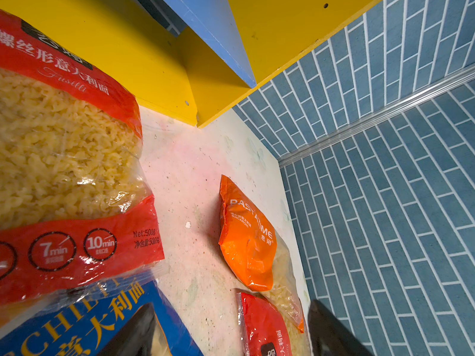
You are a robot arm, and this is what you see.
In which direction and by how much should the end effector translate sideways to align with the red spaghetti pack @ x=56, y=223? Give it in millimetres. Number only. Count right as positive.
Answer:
-110
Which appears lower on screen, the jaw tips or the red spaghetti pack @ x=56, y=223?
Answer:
the jaw tips
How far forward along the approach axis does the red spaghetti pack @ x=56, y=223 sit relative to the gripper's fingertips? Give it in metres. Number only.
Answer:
0.047
